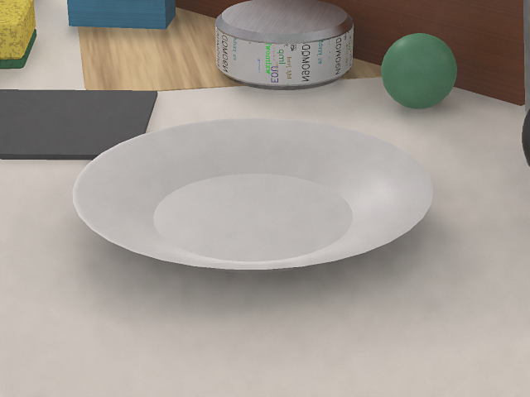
the plate at x=252, y=193 vs the ball at x=419, y=70 nearer camera	the plate
viewer distance to the can at x=284, y=44	69.0 centimetres
estimated depth of point x=295, y=198	56.3 centimetres
the ball at x=419, y=70 to the plate at x=252, y=193 straight line	14.2 centimetres
point x=474, y=50 depth estimate	69.2 centimetres
Distance (point x=149, y=98, the can at x=284, y=44)	8.5 centimetres
how much farther point x=358, y=53 is than point x=190, y=141	15.8 centimetres
point x=249, y=13 camera depth	72.9 centimetres
